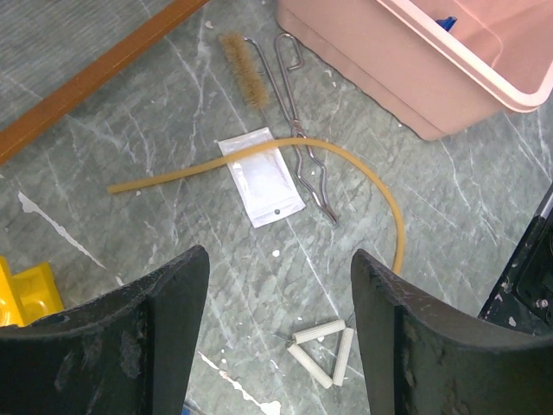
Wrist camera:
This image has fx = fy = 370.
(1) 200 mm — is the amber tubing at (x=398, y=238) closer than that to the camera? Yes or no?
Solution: no
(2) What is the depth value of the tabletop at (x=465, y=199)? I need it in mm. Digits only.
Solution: 448
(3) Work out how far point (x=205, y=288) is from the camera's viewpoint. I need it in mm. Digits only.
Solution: 144
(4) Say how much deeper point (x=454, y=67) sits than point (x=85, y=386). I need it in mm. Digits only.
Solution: 258
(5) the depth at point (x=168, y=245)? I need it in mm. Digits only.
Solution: 357
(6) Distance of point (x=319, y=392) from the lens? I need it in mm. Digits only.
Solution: 356
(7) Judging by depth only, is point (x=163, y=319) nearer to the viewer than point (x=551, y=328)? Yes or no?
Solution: yes
